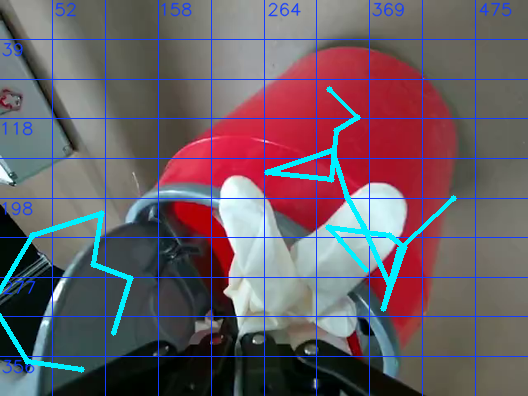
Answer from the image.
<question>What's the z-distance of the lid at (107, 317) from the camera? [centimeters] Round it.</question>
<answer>The distance between the camera and the lid at (107, 317) comes out to 15 centimetres.</answer>
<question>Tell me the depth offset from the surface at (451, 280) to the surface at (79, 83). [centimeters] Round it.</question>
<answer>Taking the surface at (451, 280) as the reference, the surface at (79, 83) is farther away by 12 centimetres.</answer>
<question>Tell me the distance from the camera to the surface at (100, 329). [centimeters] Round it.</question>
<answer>As far as I can tell, the surface at (100, 329) is 14 centimetres from the camera.</answer>
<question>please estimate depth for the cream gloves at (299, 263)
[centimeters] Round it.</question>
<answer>From the viewpoint of this photo, the cream gloves at (299, 263) are 12 centimetres away.</answer>
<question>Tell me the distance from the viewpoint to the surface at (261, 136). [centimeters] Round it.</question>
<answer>The photo places the surface at (261, 136) at a depth of 15 centimetres.</answer>
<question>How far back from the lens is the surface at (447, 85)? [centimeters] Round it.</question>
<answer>The surface at (447, 85) lies at roughly 25 centimetres from the camera.</answer>
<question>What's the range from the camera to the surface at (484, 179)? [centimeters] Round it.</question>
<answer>From where the picture was taken, the surface at (484, 179) is about 27 centimetres away.</answer>
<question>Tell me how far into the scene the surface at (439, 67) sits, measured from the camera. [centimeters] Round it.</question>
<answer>The depth of the surface at (439, 67) is 24 centimetres.</answer>
